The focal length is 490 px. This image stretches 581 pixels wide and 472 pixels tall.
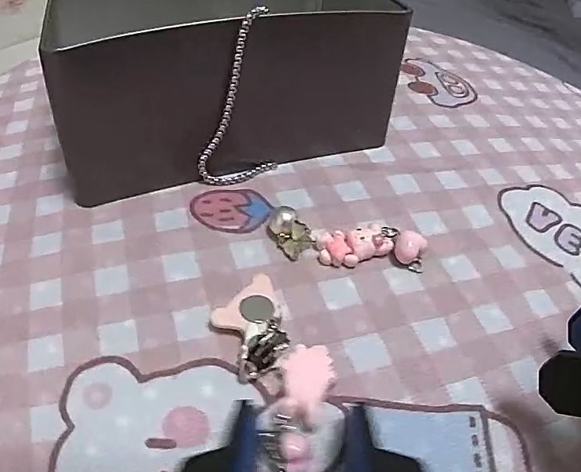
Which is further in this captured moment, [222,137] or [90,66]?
[222,137]

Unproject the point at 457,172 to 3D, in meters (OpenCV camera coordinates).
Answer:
(0.076, -0.030, 0.213)

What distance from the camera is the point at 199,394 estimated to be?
0.13m

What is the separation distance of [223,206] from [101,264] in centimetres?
5.1

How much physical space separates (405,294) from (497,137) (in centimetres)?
13.2

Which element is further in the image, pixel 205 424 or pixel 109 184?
pixel 109 184

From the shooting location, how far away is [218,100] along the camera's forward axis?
0.17 m

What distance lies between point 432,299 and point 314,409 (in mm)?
60

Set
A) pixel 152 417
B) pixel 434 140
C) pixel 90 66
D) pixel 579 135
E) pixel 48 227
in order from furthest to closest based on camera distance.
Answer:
pixel 579 135
pixel 434 140
pixel 48 227
pixel 90 66
pixel 152 417

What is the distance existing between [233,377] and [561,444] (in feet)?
0.33

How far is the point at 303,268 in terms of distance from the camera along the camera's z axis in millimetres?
164

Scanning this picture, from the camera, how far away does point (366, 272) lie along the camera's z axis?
0.17 meters

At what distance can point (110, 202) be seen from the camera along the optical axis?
18.4cm

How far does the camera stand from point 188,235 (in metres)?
0.17

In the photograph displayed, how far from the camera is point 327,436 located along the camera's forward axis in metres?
0.12

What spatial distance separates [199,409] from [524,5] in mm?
1448

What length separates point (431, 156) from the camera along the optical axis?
0.726 feet

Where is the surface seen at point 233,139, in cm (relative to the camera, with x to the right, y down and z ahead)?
(-2.2, -3.8, 18.9)

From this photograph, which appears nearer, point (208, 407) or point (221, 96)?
point (208, 407)

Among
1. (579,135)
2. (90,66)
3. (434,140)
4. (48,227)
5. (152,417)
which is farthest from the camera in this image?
(579,135)

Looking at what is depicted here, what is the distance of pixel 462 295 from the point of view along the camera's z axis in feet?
0.53

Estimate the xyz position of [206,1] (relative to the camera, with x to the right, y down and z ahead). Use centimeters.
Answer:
(-4.3, -12.3, 23.0)

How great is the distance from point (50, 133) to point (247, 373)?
0.16 meters
